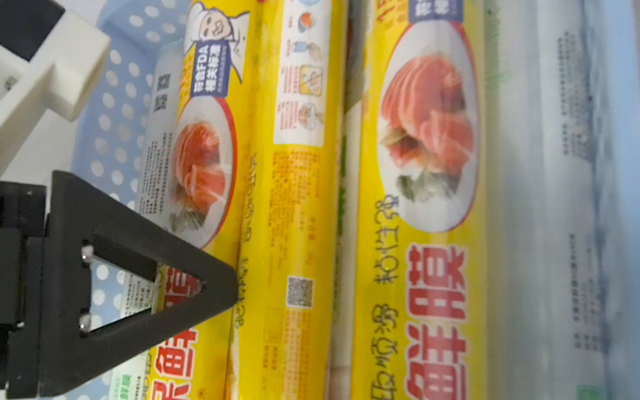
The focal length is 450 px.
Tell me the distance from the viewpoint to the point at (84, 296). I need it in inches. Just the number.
5.7
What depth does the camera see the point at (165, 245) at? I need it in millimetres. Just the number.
167
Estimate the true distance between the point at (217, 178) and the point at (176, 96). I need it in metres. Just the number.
0.102
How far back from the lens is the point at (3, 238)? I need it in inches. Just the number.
5.1
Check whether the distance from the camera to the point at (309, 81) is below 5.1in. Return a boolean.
false
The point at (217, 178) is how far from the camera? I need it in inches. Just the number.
8.0
